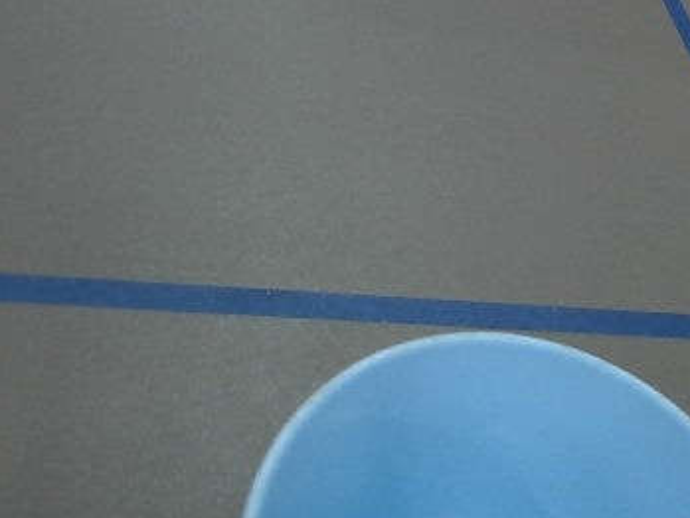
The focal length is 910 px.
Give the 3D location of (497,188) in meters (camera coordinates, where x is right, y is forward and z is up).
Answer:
(0.052, 0.308, 0.024)

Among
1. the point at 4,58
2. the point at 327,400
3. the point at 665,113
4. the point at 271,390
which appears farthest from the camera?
the point at 665,113

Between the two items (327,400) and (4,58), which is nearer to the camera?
(327,400)

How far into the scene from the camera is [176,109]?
0.318 meters

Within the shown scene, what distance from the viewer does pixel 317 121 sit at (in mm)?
322

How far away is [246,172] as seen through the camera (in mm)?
299

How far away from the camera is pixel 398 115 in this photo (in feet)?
1.084

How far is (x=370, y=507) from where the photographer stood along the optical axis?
166 mm

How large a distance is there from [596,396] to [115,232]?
168 millimetres

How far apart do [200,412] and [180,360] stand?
0.017 metres

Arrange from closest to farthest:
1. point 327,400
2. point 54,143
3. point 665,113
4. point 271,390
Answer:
point 327,400 < point 271,390 < point 54,143 < point 665,113

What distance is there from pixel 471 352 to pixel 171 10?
255 millimetres

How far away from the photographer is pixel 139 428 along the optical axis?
23.0 centimetres

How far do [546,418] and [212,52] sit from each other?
0.758 ft

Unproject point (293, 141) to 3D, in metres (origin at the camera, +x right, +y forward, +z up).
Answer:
(-0.017, 0.313, 0.040)

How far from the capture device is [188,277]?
0.265 meters

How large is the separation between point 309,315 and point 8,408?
0.079 meters

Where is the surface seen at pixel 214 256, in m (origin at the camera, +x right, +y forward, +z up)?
(-0.038, 0.272, 0.001)

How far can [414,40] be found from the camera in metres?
0.367

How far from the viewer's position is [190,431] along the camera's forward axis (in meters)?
0.230

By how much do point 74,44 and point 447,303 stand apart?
16.9 cm

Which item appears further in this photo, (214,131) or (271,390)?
(214,131)
